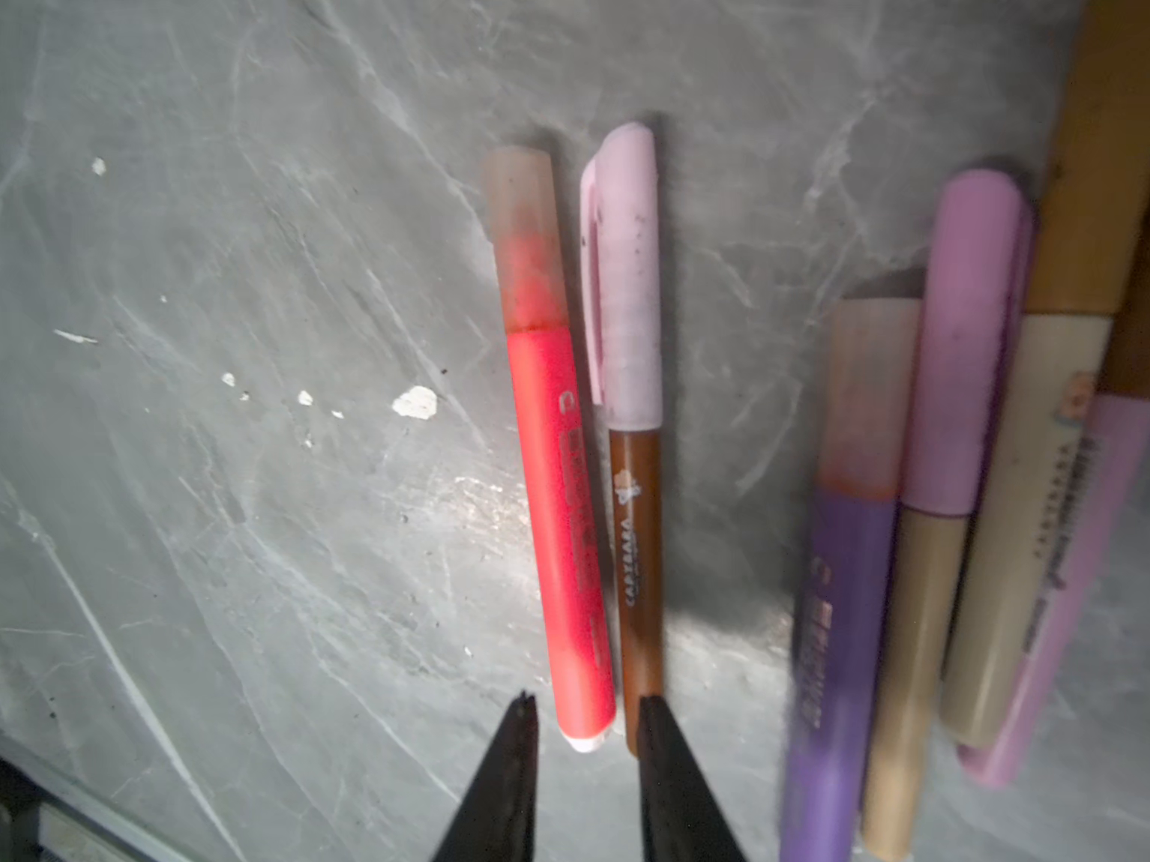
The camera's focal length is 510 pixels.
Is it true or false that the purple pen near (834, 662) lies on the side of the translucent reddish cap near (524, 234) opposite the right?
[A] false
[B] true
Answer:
A
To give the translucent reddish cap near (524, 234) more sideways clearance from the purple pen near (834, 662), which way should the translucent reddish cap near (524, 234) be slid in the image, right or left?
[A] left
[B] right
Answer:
A
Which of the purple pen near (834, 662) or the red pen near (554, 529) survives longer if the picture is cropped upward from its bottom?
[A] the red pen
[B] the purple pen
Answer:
A
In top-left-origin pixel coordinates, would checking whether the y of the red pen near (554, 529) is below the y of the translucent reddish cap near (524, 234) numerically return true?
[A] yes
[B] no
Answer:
B
